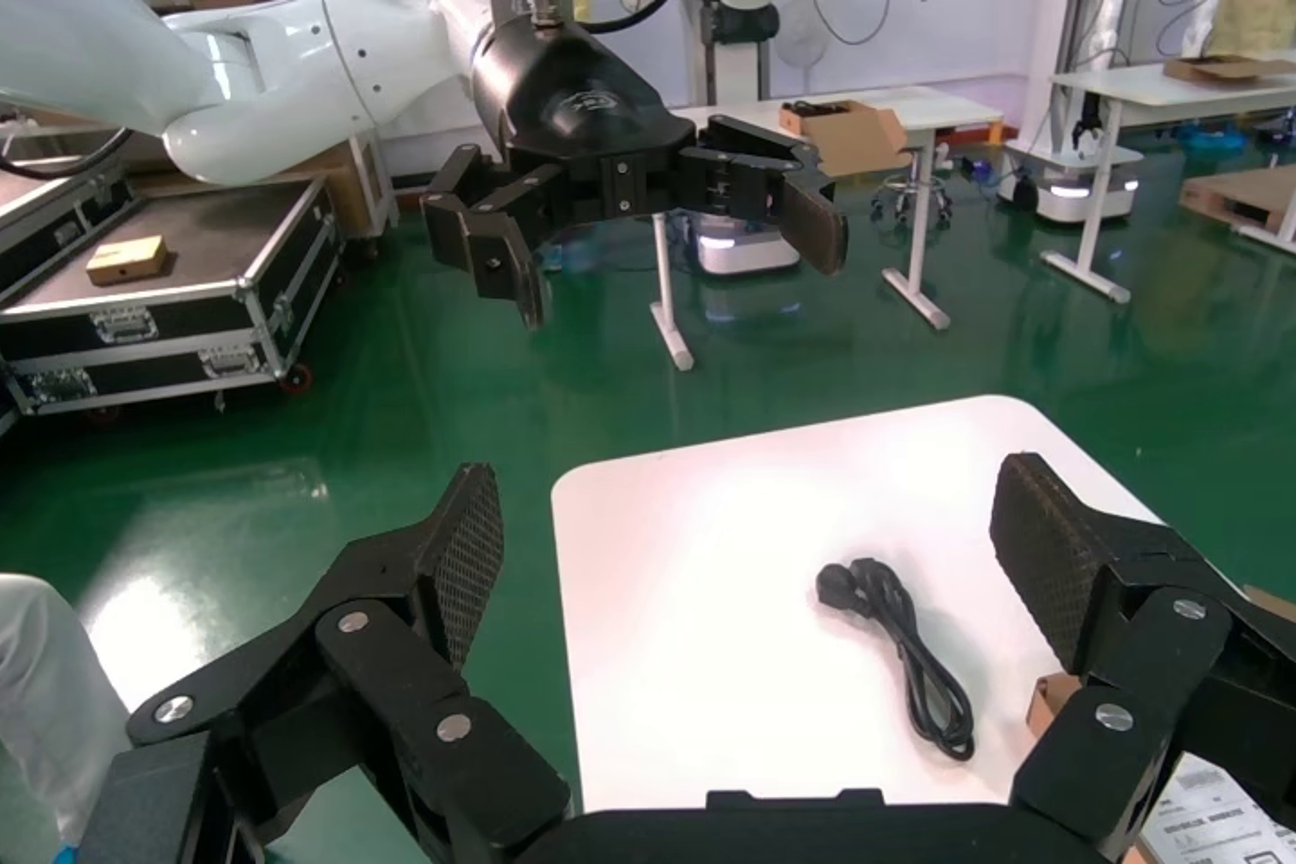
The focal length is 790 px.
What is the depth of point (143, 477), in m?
2.15
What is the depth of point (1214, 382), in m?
2.38
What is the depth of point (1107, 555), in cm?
11.4
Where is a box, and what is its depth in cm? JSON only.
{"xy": [857, 135], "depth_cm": 224.8}
